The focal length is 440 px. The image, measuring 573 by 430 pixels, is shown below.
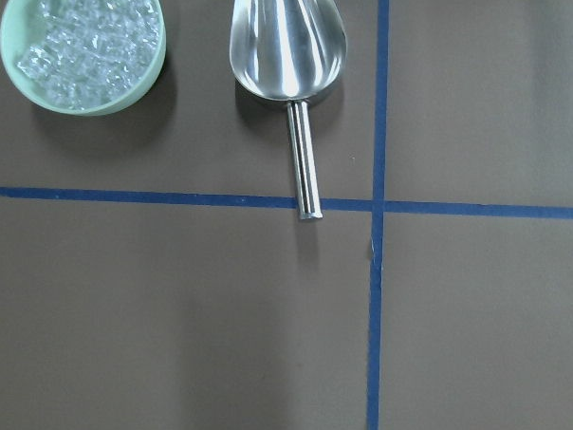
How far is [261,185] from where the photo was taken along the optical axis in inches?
15.31

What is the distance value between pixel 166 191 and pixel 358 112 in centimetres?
18.5

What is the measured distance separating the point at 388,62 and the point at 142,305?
306 millimetres

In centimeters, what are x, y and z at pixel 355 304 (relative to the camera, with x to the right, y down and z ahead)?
(5.9, 7.6, 37.6)

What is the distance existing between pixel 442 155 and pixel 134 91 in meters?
0.263

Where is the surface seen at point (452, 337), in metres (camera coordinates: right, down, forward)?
(0.139, 0.103, 0.370)

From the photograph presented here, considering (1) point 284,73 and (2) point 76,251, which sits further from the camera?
(2) point 76,251

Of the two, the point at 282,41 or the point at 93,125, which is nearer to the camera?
the point at 282,41

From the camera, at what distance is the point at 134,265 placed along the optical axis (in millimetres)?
390

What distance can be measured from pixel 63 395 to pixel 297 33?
1.220 ft

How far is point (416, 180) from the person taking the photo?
1.250 ft

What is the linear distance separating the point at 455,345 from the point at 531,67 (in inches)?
9.85

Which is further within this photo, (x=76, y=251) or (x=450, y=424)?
(x=76, y=251)

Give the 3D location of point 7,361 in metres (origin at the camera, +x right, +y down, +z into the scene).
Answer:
(-0.247, 0.129, 0.389)

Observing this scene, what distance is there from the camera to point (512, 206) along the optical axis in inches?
14.76

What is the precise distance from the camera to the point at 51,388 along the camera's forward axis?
385mm

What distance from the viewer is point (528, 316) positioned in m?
0.367

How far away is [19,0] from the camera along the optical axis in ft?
1.176

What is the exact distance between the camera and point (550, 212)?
1.223 ft

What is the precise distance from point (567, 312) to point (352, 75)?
0.895 ft

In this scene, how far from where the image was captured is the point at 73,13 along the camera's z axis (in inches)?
14.63
